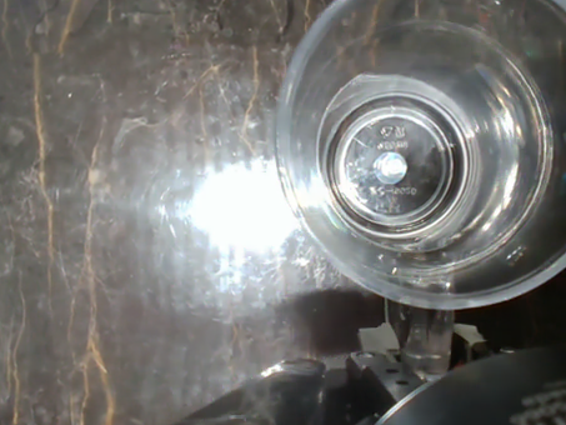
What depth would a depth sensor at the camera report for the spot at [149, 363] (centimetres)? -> 28.2 cm.
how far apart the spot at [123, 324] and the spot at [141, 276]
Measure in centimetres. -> About 2.5 cm.
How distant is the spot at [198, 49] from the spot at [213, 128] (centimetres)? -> Best guess: 3.9 cm.
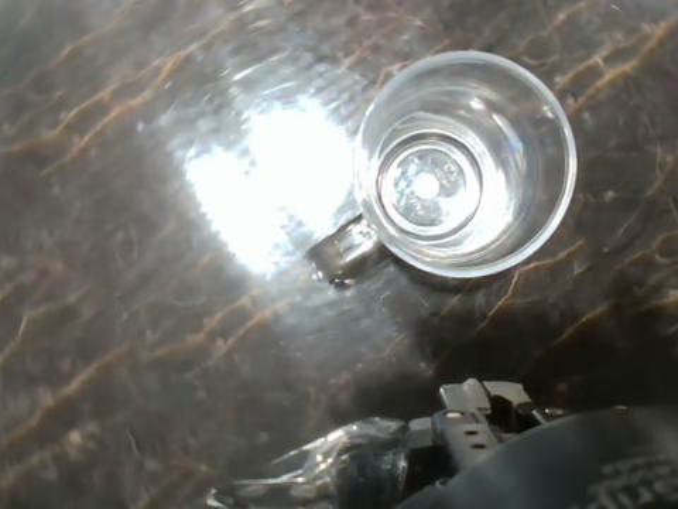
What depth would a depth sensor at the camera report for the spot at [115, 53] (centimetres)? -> 38.8 cm.
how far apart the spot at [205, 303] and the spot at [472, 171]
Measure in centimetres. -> About 17.9 cm.
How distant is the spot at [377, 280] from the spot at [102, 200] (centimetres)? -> Best guess: 17.1 cm.
